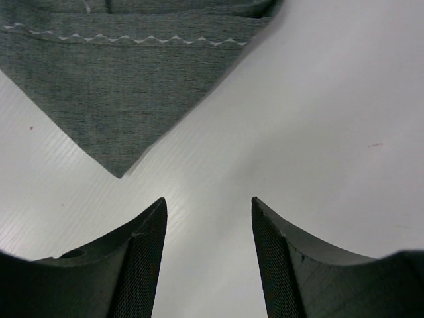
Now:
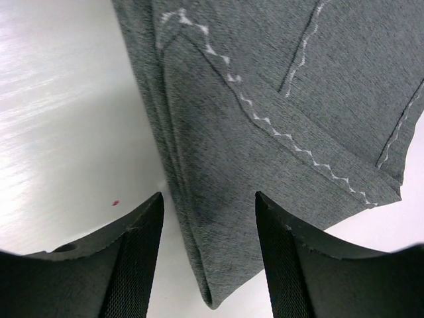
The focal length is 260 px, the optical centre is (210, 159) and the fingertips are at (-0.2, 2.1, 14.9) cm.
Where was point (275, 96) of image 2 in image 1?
[73, 16]
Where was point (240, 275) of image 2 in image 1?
[116, 146]
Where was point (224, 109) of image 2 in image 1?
[17, 45]
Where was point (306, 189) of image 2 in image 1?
[148, 65]
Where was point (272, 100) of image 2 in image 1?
[72, 20]
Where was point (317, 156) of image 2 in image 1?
[133, 35]
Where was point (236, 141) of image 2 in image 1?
[54, 60]
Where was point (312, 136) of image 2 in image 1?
[120, 23]
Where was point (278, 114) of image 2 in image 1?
[83, 26]
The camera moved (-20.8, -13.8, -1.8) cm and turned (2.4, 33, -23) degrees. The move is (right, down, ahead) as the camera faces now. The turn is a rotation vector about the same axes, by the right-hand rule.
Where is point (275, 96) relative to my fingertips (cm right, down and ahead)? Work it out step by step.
Same point in image 1: (73, 16)
Lens distortion: small
Corrected for the turn = (73, 16) rotated by (-2.4, -33, 23) degrees = (-89, -154)
Disparity in x = -89 − 275 = -364 px
Pixels from centre = -89 − 210 = -299 px
Depth = (focal length × move right − pixels from centre × move ahead) / disparity = (260 × (-20.8) − (-299) × (-1.8)) / (-364) = (-5408 − 538.2) / (-364) = -5946.2 / (-364) = 16.3 cm
Right of the camera = (x − centre x) × depth / focal length = (275 − 210) × 16.3 / 260 = 4.1 cm
Down from the camera = (y − centre y) × depth / focal length = (96 − 159) × 16.3 / 260 = -3.9 cm
From the fingertips = (right, down, depth) − fingertips = (4.1, -3.9, 16.3) − (-0.2, 2.1, 14.9) = (4.3, -6.0, 1.4) cm
Between the fingers? no
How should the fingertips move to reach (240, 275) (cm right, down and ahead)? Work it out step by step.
Same point in image 1: (116, 146)
Lens distortion: small
Corrected for the turn = (116, 146) rotated by (-2.4, -33, 23) degrees = (-104, 58)
Disparity in x = -104 − 240 = -344 px
Pixels from centre = -104 − 210 = -314 px
Depth = (focal length × move right − pixels from centre × move ahead) / disparity = (260 × (-20.8) − (-314) × (-1.8)) / (-344) = (-5408 − 565.2) / (-344) = -5973.2 / (-344) = 17.4 cm
Right of the camera = (x − centre x) × depth / focal length = (240 − 210) × 17.4 / 260 = 2.0 cm
Down from the camera = (y − centre y) × depth / focal length = (275 − 159) × 17.4 / 260 = 7.8 cm
From the fingertips = (right, down, depth) − fingertips = (2.0, 7.8, 17.4) − (-0.2, 2.1, 14.9) = (2.2, 5.7, 2.5) cm
Between the fingers? no
